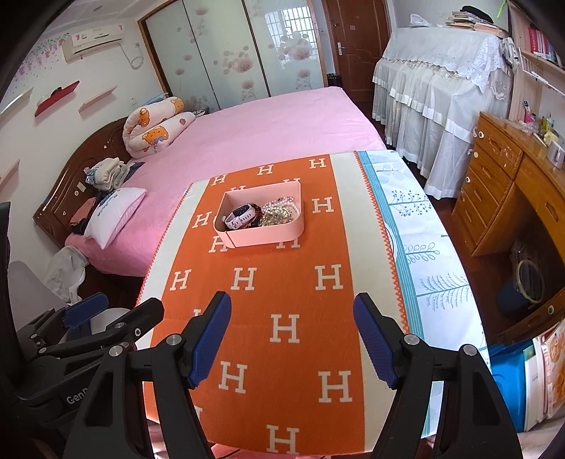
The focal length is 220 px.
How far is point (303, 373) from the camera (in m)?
0.310
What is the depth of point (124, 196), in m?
1.038
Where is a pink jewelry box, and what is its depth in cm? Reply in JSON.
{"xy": [260, 195], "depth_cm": 57.6}
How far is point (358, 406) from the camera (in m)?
0.256
